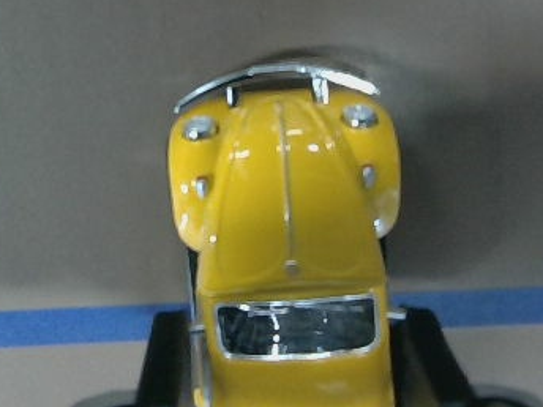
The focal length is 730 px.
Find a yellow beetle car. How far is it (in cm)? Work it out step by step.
Location: (283, 147)
Edge pixels: (194, 268), (384, 265)
Span in the image = √((384 - 194)² + (268 - 265)²) = 190 px
Physical span ≈ 3.5 cm
Distance = focal length · physical span / span in the image = 730 · 3.5 / 190 = 13.4 cm
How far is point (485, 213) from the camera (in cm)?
17.4
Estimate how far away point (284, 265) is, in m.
0.132
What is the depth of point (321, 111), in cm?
14.6
